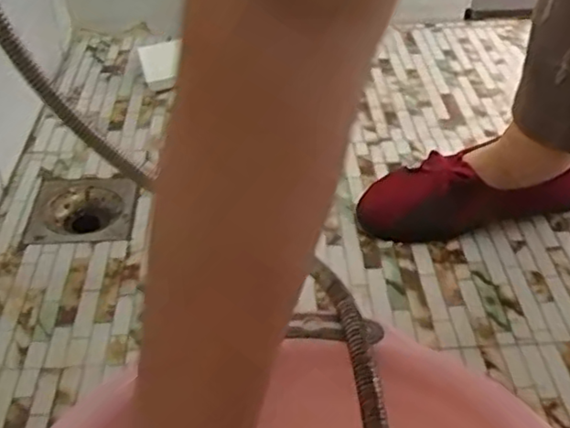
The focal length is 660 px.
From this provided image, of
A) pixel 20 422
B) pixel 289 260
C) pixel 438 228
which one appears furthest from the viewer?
pixel 438 228

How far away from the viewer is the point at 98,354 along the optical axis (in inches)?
21.04

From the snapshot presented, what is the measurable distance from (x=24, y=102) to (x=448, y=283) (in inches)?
20.32

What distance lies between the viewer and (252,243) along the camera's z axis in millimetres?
253

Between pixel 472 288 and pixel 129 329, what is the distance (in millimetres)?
300

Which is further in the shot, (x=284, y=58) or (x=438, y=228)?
(x=438, y=228)

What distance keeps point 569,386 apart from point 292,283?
0.339 metres

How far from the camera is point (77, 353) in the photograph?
537 mm

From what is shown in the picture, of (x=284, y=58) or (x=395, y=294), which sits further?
(x=395, y=294)

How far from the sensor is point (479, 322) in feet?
1.830

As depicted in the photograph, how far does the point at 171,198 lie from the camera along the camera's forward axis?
241 mm

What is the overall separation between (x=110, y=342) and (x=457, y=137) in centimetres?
45.6

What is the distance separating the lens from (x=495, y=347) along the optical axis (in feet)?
1.737

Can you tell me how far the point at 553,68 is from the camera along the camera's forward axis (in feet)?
1.771

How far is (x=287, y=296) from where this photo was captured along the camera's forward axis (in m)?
0.264

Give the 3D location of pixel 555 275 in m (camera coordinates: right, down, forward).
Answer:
(0.242, 0.055, 0.590)

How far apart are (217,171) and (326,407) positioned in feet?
0.758

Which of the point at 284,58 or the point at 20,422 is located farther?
the point at 20,422

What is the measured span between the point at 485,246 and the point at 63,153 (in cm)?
47.6

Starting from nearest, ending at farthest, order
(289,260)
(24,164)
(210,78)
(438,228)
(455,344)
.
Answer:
(210,78)
(289,260)
(455,344)
(438,228)
(24,164)

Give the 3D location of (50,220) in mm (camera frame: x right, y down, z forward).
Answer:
(-241, 7, 678)

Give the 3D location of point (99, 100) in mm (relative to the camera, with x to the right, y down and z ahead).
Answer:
(-240, -147, 853)

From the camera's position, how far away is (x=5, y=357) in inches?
21.07
